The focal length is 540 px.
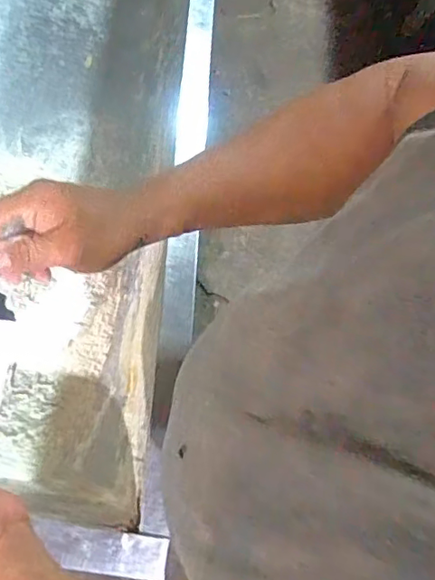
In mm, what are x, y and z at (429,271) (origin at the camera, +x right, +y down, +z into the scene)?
(83, -11, 238)

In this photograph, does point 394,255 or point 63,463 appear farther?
point 63,463

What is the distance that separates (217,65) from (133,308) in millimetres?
1107

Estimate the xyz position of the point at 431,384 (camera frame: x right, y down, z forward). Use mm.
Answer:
(77, 32, 230)

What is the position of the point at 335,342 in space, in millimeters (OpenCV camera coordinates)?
(53, 21, 281)

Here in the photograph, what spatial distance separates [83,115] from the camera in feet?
3.194

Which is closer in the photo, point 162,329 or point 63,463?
point 162,329

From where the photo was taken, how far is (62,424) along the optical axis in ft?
2.663

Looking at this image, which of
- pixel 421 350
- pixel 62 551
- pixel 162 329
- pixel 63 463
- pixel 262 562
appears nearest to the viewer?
pixel 421 350

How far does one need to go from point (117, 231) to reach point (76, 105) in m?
0.720

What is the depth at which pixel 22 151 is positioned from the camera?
923 mm

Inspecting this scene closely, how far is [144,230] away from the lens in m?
0.377

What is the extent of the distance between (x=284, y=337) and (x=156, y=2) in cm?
94.3

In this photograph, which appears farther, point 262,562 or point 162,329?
point 162,329

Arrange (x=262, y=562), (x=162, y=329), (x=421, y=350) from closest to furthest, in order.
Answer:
(x=421, y=350) → (x=262, y=562) → (x=162, y=329)

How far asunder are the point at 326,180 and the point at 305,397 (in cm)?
18.5

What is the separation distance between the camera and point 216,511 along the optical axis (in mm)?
338

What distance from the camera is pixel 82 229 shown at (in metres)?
0.362

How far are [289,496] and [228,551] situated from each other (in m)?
0.069

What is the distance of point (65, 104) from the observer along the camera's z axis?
972 millimetres

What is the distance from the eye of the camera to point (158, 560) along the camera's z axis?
569 mm

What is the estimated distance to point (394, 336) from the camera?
0.250m

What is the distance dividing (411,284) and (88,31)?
0.982 meters
